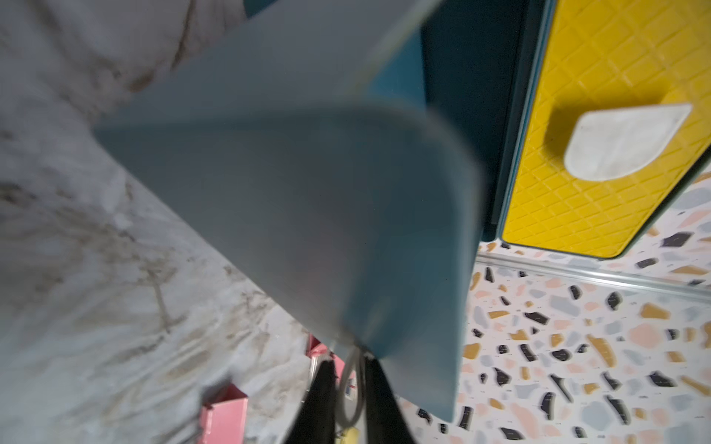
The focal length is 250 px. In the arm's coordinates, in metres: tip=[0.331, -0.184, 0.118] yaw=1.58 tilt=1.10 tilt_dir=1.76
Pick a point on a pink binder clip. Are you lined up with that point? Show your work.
Pink binder clip: pixel (223, 415)
Spot straight below the gripper: (187, 299)
Error right in the image ≈ -0.001 m
Error up in the image ≈ -0.074 m
Image right, in the arm's axes = (cos(yaw), sin(yaw)) = (cos(1.58), sin(1.58)) = (-0.009, 1.000)
Image up, in the arm's axes = (-sin(yaw), cos(yaw)) = (-1.000, -0.009)
Move = error right × image right + error up × image up = -0.001 × (-0.009, 1.000) + (-0.074) × (-1.000, -0.009) = (0.074, 0.000) m
Target = tip + move = (0.331, -0.184) + (0.074, 0.000) = (0.405, -0.184) m
Distance to move = √(0.074² + 0.000²) = 0.074 m
Lined up (within 0.02 m)? 0.074 ≥ 0.02, so no
